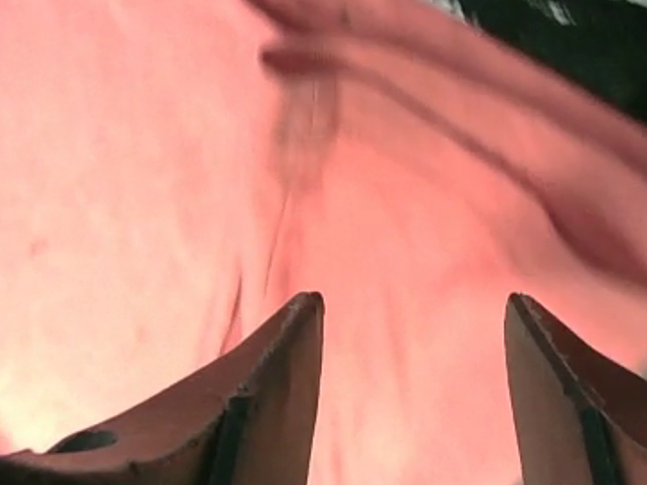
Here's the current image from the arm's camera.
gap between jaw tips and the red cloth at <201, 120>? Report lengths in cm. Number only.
8.7
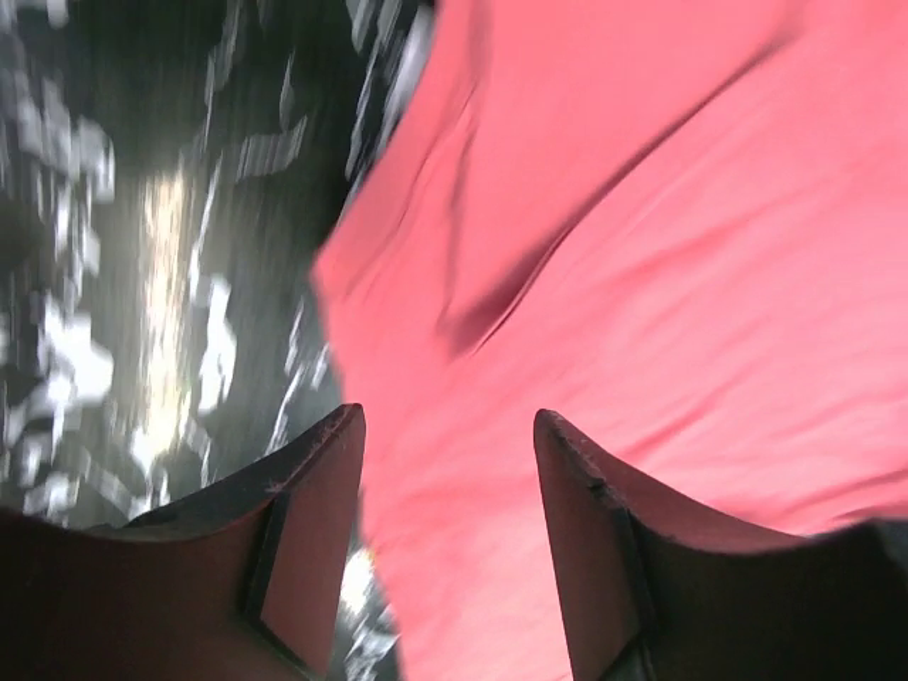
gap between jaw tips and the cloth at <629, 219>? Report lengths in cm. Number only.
14.9
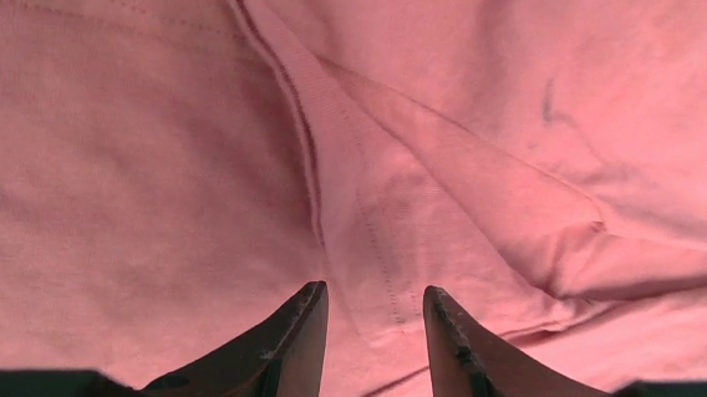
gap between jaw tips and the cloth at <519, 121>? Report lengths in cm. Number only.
7.5
